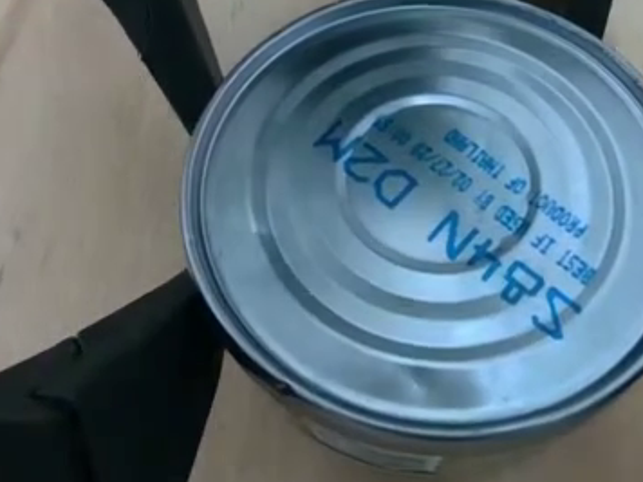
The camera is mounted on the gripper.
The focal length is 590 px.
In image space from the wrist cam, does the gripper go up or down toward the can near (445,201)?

Up.

